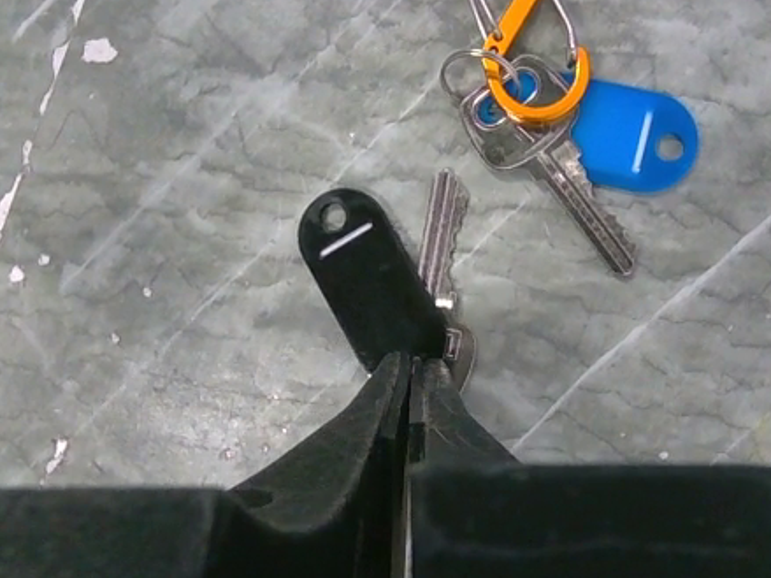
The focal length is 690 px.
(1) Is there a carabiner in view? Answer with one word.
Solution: Yes
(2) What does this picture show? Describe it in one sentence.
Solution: A dark gripper reaches toward a key with a black tag on a worn grey marbled surface, with another key, a blue tag and an orange carabiner nearby.
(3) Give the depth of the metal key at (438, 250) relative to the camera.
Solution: Close to 16.1 cm.
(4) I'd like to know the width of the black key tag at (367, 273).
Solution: It's about 2.2 cm across.
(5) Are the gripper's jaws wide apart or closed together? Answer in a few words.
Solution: Closed together
